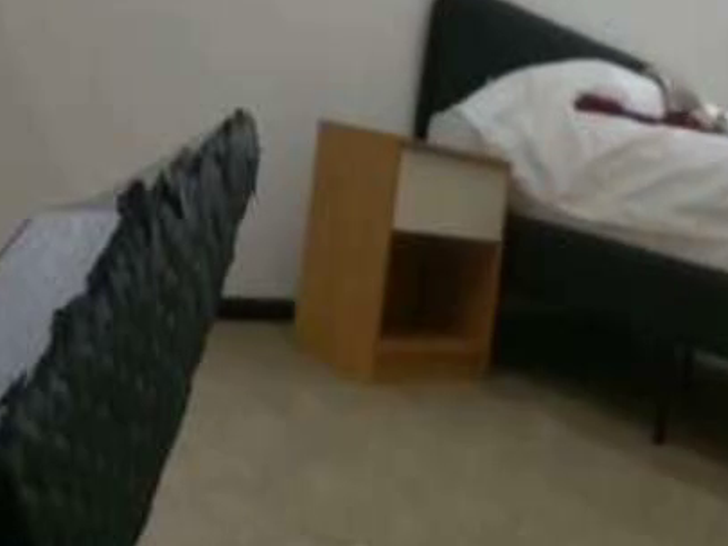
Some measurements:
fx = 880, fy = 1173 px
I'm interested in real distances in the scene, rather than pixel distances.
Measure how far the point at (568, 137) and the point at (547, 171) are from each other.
About 0.08m.
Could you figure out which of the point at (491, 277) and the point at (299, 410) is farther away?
I'd go with the point at (491, 277).
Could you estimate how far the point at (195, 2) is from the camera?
I'd estimate 2.12m.
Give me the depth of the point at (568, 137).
Estimated at 2.07m.
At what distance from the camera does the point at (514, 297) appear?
Close to 2.21m.
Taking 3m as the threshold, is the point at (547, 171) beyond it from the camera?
no
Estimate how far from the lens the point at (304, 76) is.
It's 2.31m away.
